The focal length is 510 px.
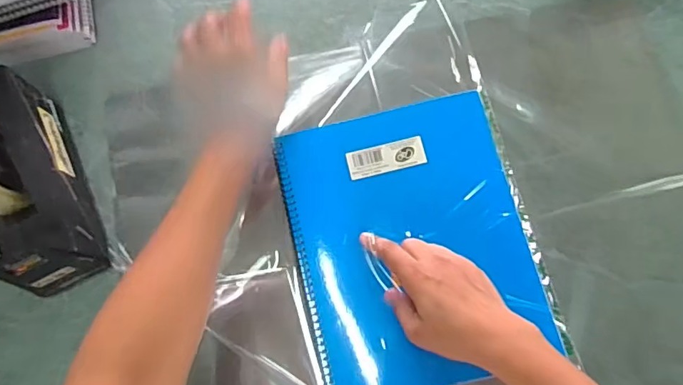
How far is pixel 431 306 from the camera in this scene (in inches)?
14.68

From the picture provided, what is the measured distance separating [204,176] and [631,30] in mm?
483

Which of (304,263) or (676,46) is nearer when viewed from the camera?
(304,263)

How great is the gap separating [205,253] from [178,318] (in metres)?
0.050

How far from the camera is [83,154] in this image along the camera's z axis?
22.39 inches

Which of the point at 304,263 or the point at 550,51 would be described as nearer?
the point at 304,263

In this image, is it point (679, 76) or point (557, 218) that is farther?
point (679, 76)

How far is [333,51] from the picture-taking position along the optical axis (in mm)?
567

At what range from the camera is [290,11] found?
1.933 feet

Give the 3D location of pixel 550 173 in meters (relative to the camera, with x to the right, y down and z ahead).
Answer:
(0.205, -0.018, 0.499)

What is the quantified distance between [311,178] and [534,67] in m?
0.279

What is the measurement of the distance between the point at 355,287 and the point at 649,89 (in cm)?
37.1

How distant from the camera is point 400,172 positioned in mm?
474

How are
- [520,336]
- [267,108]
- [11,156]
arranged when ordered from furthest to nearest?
[11,156] → [267,108] → [520,336]

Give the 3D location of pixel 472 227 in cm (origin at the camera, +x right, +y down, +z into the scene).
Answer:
(11.7, 3.1, 45.7)

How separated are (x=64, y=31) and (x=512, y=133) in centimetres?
49.4

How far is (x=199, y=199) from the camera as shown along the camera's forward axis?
378 millimetres

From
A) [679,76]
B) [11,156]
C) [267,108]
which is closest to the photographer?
[267,108]

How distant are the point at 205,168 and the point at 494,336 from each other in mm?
240

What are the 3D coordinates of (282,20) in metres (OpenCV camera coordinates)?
(-0.067, -0.196, 0.585)

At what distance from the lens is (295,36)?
22.77 inches

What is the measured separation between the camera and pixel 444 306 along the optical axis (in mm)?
368

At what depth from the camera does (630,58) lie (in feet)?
1.781
